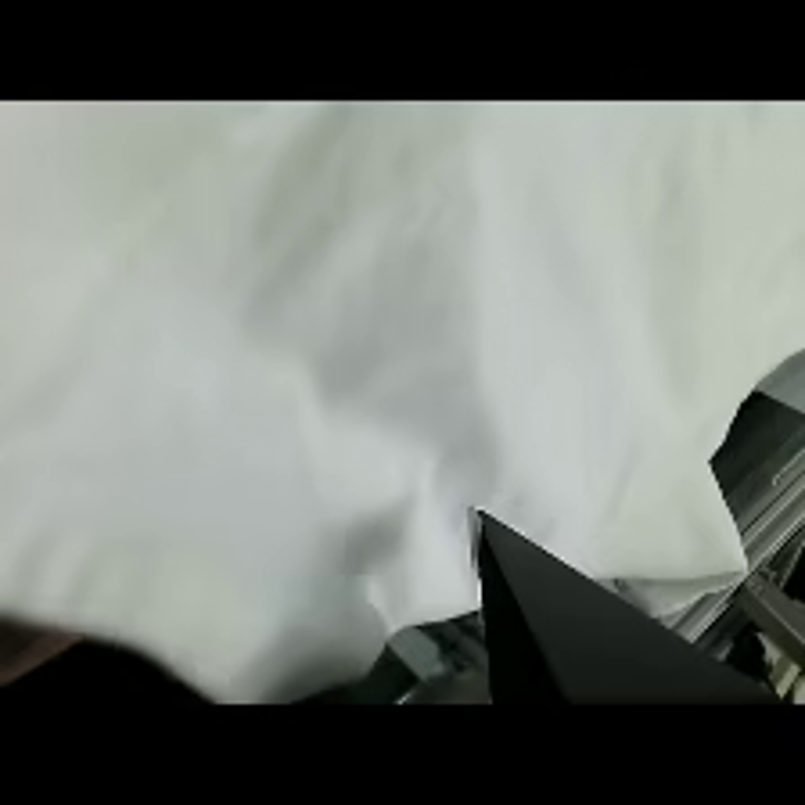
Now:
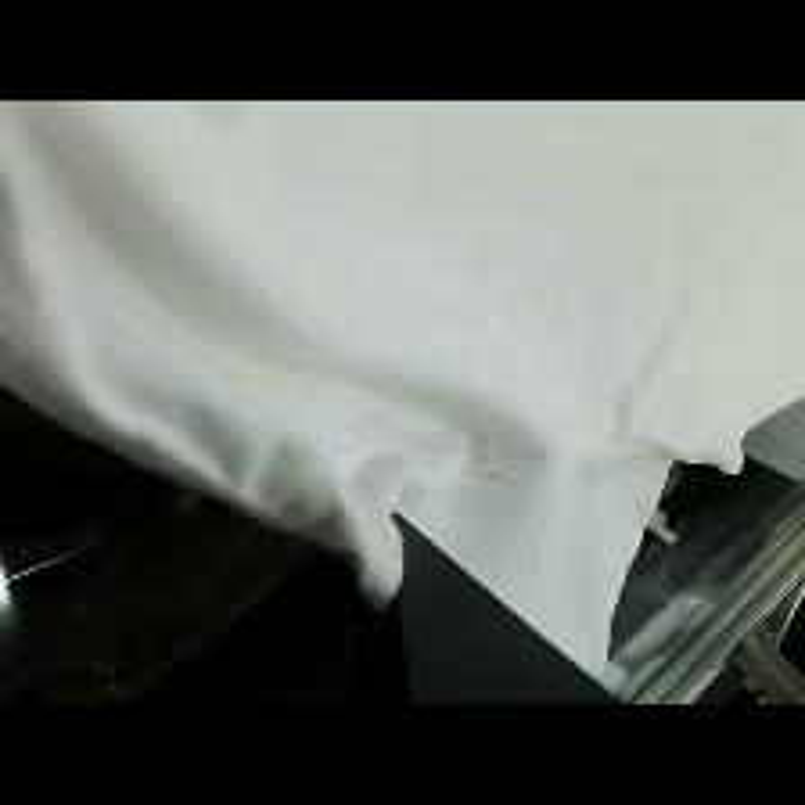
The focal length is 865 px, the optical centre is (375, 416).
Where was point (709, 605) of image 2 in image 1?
hidden
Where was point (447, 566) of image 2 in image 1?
on the gripper
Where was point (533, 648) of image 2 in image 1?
on the gripper
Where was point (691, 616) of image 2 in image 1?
hidden
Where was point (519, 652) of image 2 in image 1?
on the gripper
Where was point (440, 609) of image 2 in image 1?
on the gripper
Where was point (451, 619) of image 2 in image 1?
on the gripper
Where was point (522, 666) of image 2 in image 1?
on the gripper
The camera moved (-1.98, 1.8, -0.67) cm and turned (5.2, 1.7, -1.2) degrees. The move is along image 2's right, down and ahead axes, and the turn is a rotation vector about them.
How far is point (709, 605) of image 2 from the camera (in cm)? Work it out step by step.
Same point in image 1: hidden, so can't triangulate
Depth by eye ≈ 54.3 cm
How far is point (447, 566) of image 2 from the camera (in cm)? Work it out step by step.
Same point in image 1: it moves with the camera, so can't triangulate
Depth by eye ≈ 14.2 cm
